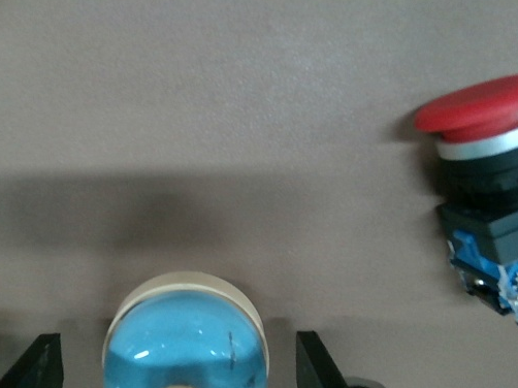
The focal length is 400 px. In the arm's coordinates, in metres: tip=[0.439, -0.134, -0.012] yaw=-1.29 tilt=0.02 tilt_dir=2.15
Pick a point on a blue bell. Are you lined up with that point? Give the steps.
Blue bell: pixel (184, 363)
Where the gripper would land: (178, 339)
Offset right in the image ~ 0.005 m
Offset up in the image ~ 0.010 m (measured in the arm's xy plane; from this camera angle, the point appears below the landing spot)
Image right, in the arm's axes = (cos(yaw), sin(yaw)) = (cos(-1.29), sin(-1.29)) = (0.277, -0.961)
Image up, in the arm's axes = (-sin(yaw), cos(yaw)) = (0.961, 0.277)
Move = offset right * image right + offset up * image up = 0.005 * (0.277, -0.961) + 0.010 * (0.961, 0.277) = (0.011, -0.002) m
Goal = tip + move = (0.439, -0.134) + (0.011, -0.002) = (0.450, -0.136) m
Length of the move = sqrt(0.011**2 + (-0.002)**2) = 0.011 m
Lined up (within 0.02 m)? 0.011 < 0.02, so yes
